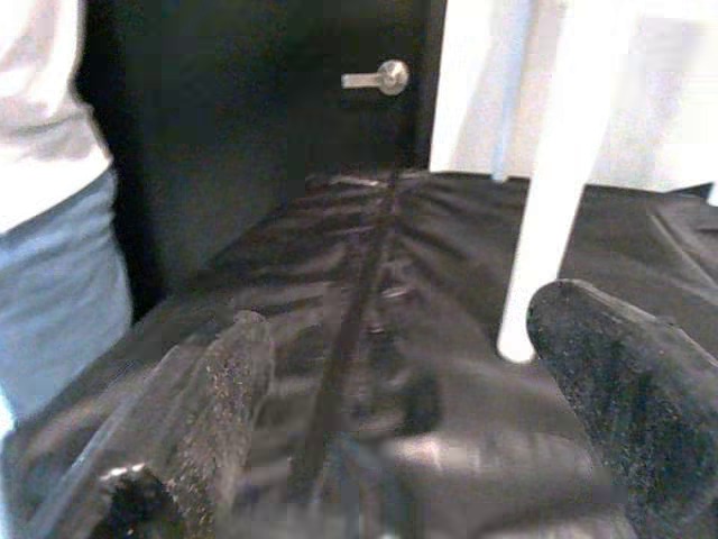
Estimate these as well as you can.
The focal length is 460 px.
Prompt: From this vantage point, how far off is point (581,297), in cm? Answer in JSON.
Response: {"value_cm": 8.9}

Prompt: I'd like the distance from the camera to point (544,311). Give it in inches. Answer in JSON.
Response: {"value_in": 3.9}

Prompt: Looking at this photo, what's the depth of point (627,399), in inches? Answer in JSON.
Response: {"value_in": 2.9}

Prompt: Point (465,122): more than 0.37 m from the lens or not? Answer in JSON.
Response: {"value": true}

